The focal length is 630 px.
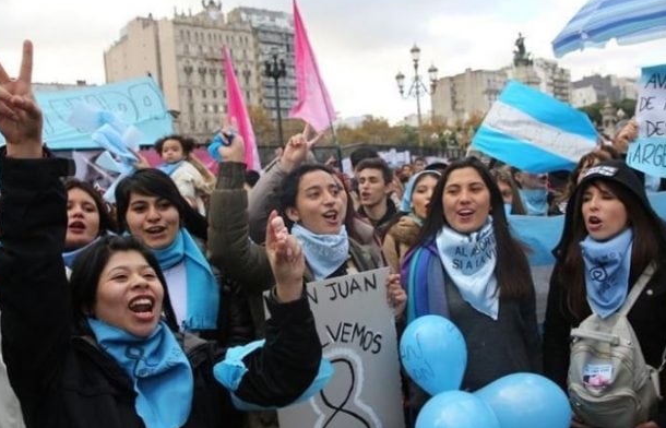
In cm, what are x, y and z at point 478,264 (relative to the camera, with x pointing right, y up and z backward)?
(65, -23, -282)

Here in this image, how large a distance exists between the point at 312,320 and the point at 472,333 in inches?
40.2

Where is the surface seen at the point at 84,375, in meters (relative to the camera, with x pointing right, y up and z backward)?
(-0.73, -0.47, -1.88)

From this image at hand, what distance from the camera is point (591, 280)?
2.59 metres

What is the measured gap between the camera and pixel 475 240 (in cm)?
283

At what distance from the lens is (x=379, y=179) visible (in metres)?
5.06

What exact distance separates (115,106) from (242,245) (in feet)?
25.3

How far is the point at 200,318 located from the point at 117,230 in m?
0.82

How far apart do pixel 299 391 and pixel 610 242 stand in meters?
1.43

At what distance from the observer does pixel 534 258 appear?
4059 millimetres

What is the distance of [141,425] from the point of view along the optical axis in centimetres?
185

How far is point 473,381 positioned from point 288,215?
1.14 meters

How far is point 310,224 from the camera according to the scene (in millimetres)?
2946

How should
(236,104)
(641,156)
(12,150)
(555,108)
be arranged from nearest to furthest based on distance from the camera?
1. (12,150)
2. (641,156)
3. (555,108)
4. (236,104)

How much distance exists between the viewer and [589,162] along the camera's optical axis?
382cm

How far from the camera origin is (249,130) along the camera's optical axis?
20.8 feet

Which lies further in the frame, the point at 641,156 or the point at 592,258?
the point at 641,156

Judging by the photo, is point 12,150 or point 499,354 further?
point 499,354

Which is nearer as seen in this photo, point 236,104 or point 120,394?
point 120,394

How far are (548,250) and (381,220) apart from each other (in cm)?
142

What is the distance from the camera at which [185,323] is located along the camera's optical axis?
2627mm

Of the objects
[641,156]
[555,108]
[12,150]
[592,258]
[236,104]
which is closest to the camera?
[12,150]

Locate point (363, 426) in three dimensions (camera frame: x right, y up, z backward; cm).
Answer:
(13, -89, -262)
